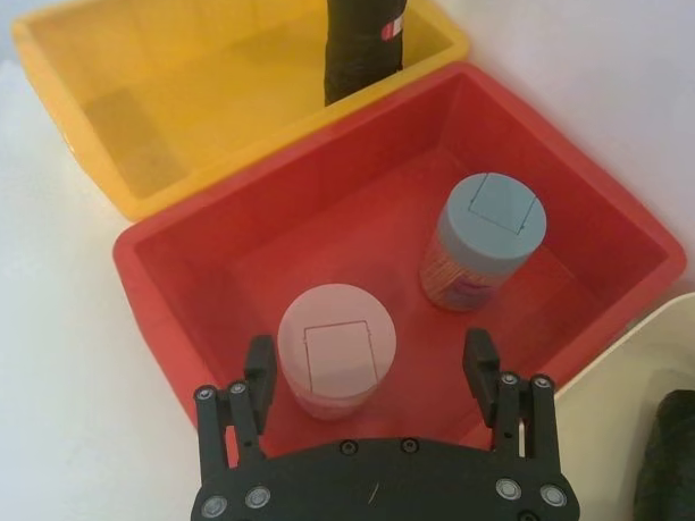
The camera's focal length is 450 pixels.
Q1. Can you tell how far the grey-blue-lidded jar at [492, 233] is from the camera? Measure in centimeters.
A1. The camera sees the grey-blue-lidded jar at [492, 233] at a depth of 20.9 centimeters.

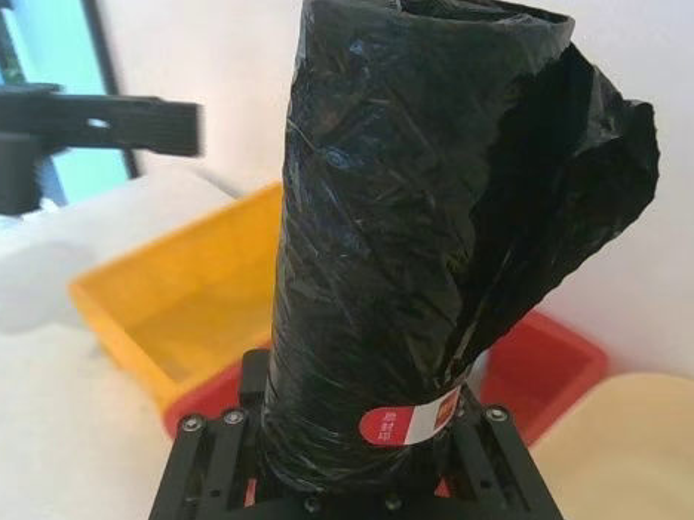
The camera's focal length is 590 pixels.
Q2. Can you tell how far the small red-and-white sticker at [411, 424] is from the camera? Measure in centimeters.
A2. The camera sees the small red-and-white sticker at [411, 424] at a depth of 10.8 centimeters.

